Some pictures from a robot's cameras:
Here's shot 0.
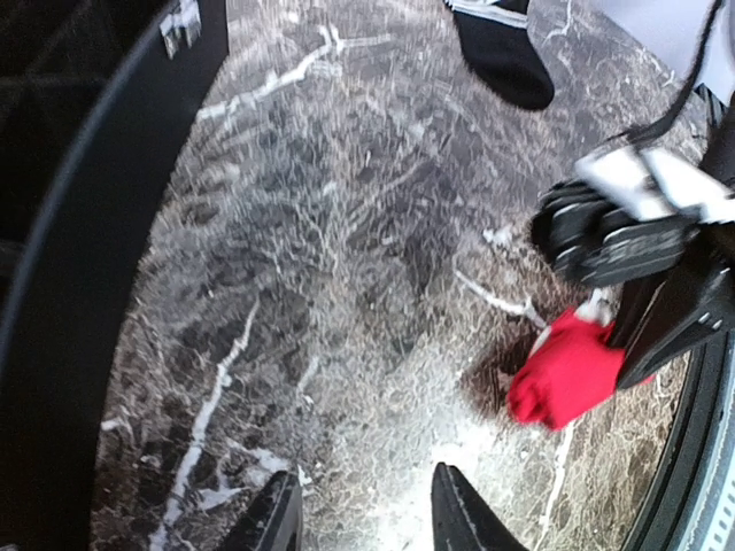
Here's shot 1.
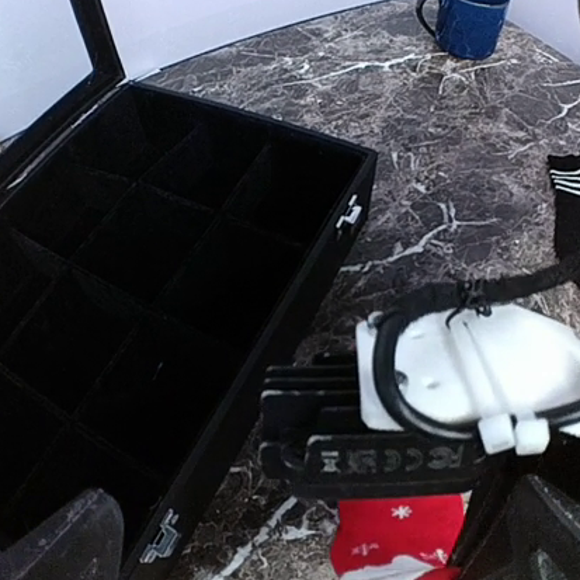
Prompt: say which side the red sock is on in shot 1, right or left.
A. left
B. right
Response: B

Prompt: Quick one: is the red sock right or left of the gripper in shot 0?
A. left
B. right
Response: B

